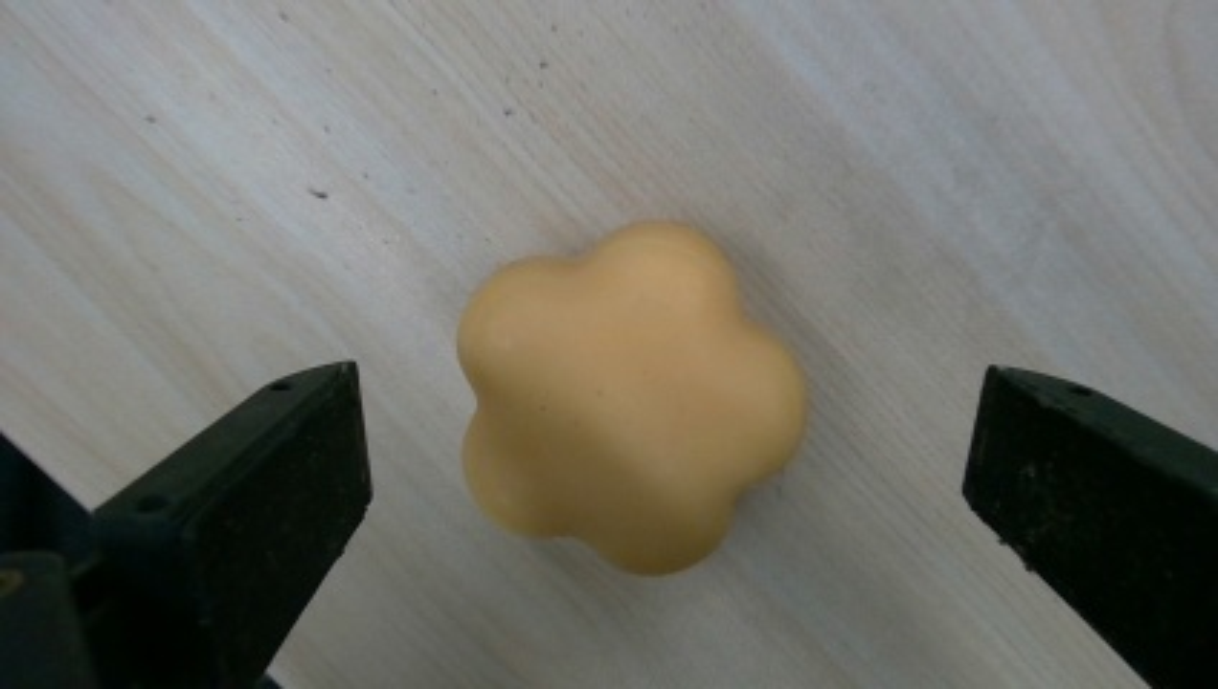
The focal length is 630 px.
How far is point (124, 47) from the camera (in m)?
0.13
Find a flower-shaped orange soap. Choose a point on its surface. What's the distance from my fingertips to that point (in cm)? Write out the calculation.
Where the fingertips would meet: at (657, 380), depth ≈ 11.2 cm
Flower-shaped orange soap: at (633, 394), depth ≈ 10.2 cm
Ahead = object depth - fingertip depth = 10.2 - 11.2 = -1.0 cm
Right of the fingertips ≈ -0.5 cm
Down from the fingertips ≈ 0.2 cm
Distance = sqrt(ahead^2 + right^2 + down^2) = sqrt((-1.0)^2 + (-0.5)^2 + 0.2^2) = 1.1 cm
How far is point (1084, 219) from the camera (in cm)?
12.9
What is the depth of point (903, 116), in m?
0.13
